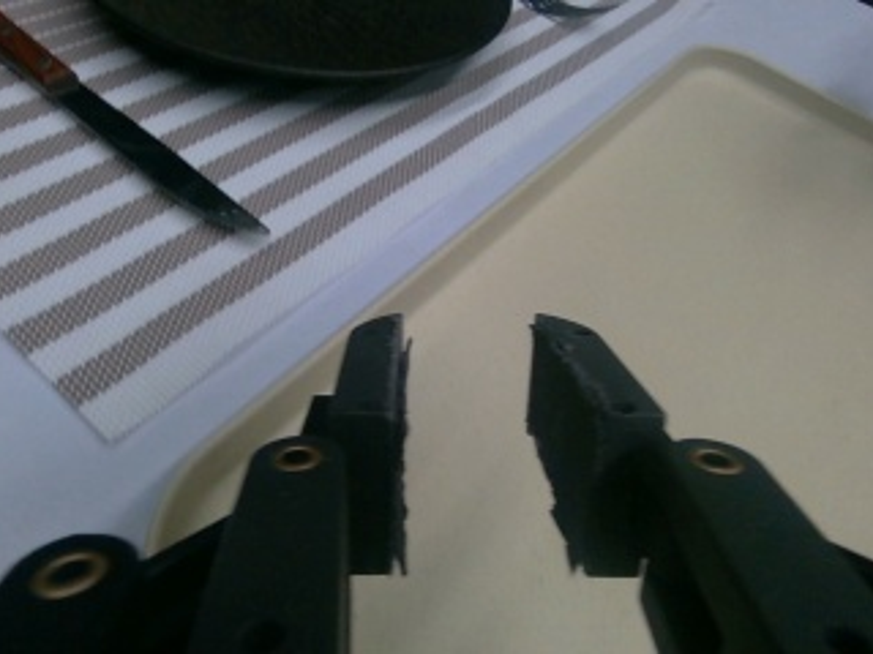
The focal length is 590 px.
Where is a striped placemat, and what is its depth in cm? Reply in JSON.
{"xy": [126, 295], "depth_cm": 18.0}
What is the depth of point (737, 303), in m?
0.225
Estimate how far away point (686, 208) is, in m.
0.252
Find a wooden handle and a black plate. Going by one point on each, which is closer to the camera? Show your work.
Wooden handle: at (9, 42), depth ≈ 22.6 cm
Black plate: at (315, 39), depth ≈ 26.1 cm
Depths: 22.6 < 26.1
Closer to the camera: wooden handle
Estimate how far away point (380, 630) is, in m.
0.139
